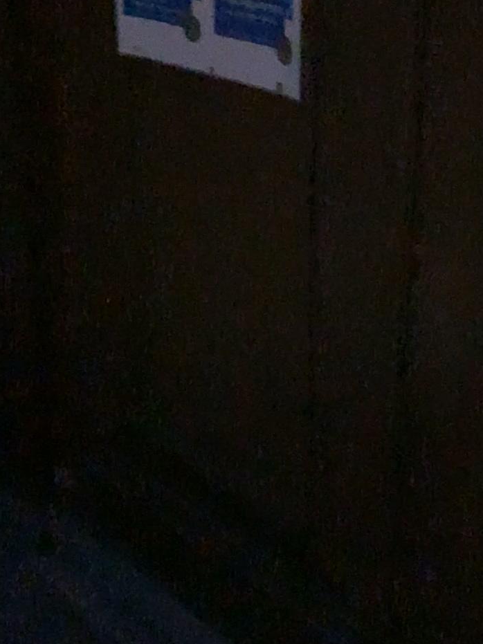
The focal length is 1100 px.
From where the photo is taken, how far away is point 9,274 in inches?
89.8

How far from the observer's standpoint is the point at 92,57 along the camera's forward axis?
1.87m

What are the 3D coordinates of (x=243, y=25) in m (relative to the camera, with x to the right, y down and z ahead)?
(0.00, -0.43, 1.57)

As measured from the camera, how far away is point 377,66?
4.51 feet

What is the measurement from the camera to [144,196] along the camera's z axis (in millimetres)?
1875

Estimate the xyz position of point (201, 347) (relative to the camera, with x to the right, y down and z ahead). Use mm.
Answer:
(-66, 41, 1877)

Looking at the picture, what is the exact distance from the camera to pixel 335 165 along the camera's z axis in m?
1.49

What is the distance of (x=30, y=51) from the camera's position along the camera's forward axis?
2030 millimetres

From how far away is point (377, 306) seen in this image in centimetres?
151

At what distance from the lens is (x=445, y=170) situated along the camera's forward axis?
1.34 metres

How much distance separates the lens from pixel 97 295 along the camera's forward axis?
6.81ft
